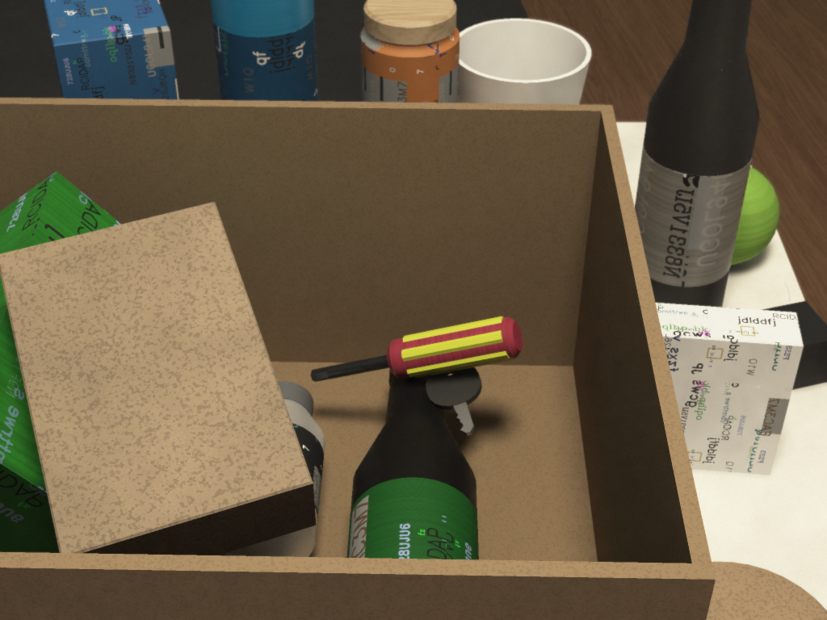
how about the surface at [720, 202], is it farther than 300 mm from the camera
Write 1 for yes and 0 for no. 1
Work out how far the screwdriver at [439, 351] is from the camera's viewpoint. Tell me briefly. Looks like 622 mm.
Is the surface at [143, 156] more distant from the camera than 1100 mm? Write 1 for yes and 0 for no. 0
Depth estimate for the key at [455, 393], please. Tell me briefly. Estimated at 627 mm.
